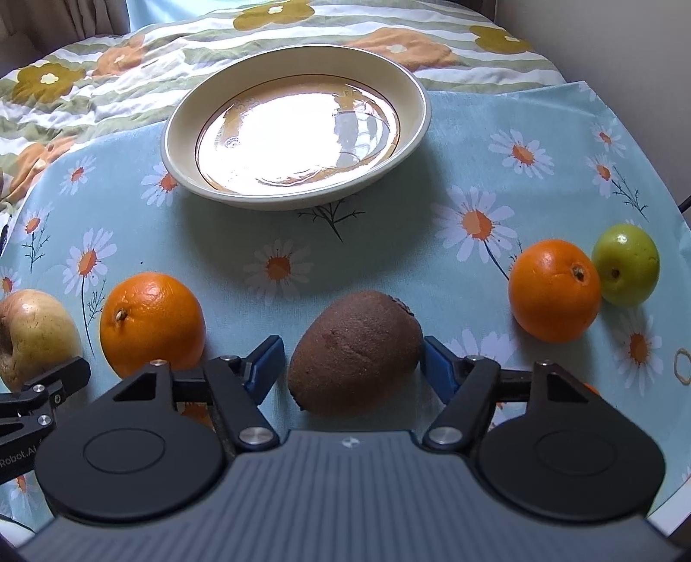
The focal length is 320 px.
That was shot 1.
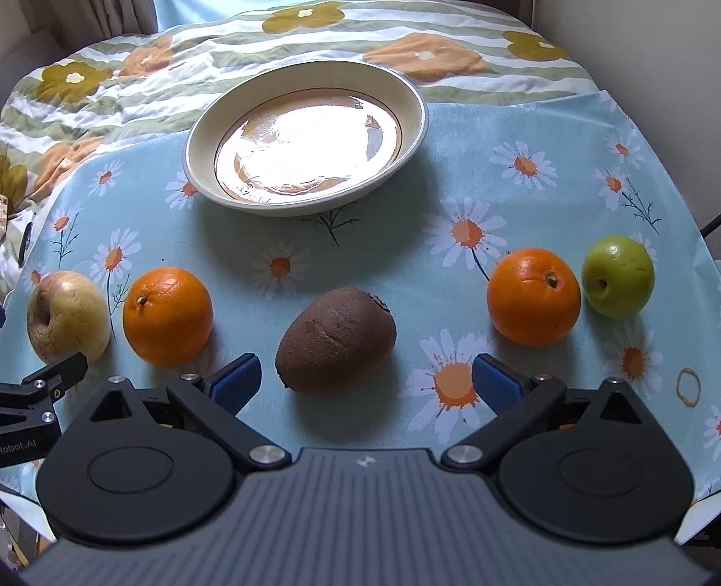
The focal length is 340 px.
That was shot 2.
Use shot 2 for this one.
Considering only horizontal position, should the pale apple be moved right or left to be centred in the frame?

left

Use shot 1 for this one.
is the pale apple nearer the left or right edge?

right

